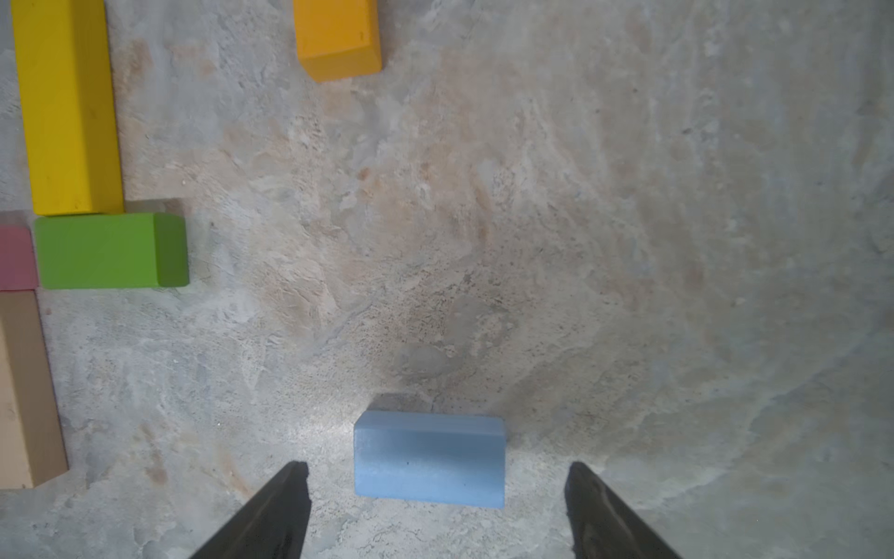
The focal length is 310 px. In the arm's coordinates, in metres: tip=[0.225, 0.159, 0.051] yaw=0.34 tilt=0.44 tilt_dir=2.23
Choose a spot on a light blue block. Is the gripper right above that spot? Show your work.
Light blue block: pixel (430, 458)
Where the gripper would land: (444, 435)
Offset right in the image ≈ -0.006 m
Offset up in the image ≈ -0.007 m
Image right, in the arm's axes = (cos(yaw), sin(yaw)) = (cos(0.34), sin(0.34)) = (0.943, 0.333)
Image up, in the arm's axes = (-sin(yaw), cos(yaw)) = (-0.333, 0.943)
Move = offset right × image right + offset up × image up = -0.006 × (0.943, 0.333) + (-0.007) × (-0.333, 0.943) = (-0.003, -0.009) m
Goal = tip + move = (0.225, 0.159) + (-0.003, -0.009) = (0.222, 0.150) m
Length of the move = √((-0.003)² + (-0.009)²) = 0.009 m
Lined up (within 0.02 m)? 0.009 < 0.02, so yes
